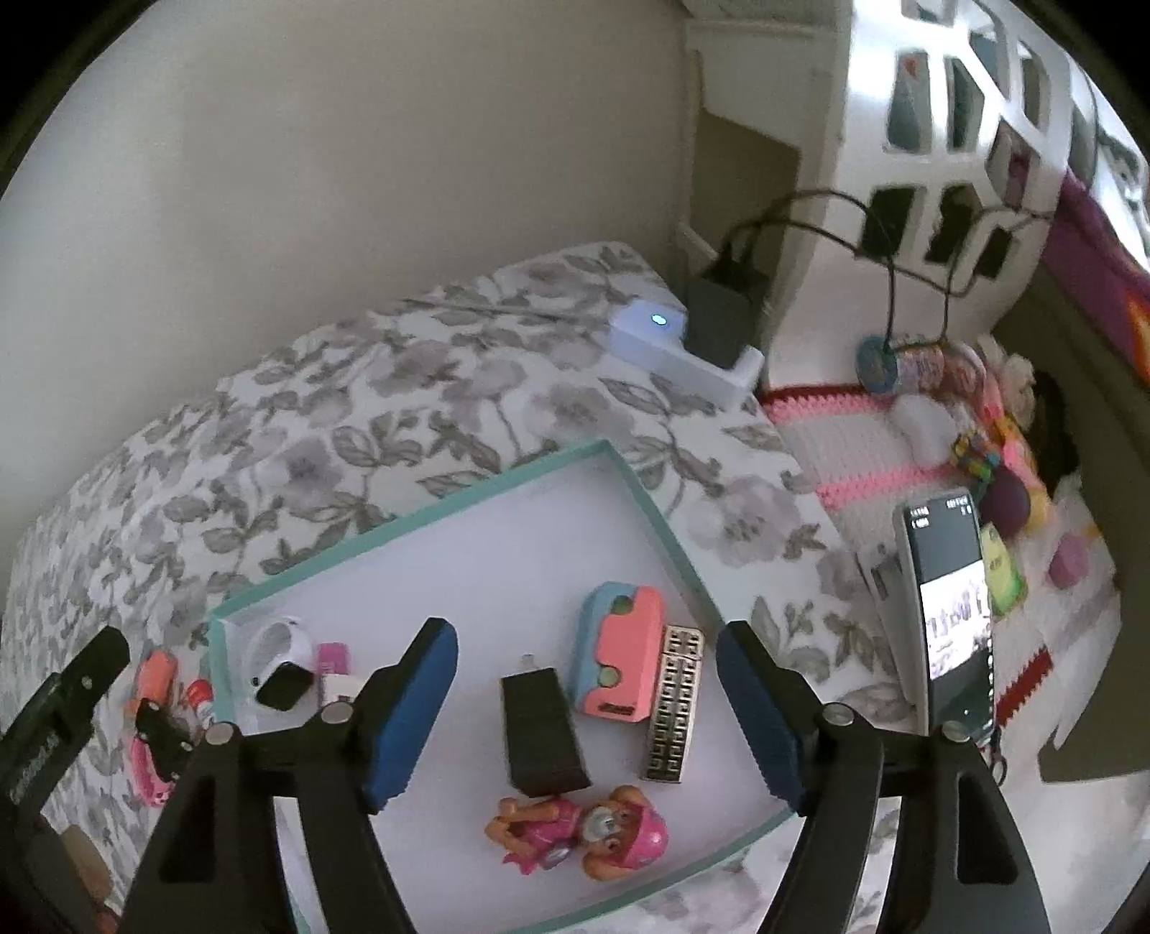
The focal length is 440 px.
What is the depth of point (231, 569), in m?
0.256
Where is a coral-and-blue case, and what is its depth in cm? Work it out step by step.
Location: (622, 669)
Opposite edges: (575, 645), (660, 657)
Apparent size = √((660 - 575)² + (657 - 645)²) = 86 px
Actual size ≈ 4.2 cm
Depth = focal length · actual size / apparent size = 440 · 4.2 / 86 = 21.5 cm
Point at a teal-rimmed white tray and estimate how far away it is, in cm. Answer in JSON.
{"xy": [504, 489], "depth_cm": 25.4}
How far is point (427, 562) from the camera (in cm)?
25.0
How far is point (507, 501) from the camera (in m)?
0.261
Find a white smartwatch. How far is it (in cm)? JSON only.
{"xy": [281, 662], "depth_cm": 19.1}
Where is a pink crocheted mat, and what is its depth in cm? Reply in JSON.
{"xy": [849, 446], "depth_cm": 30.2}
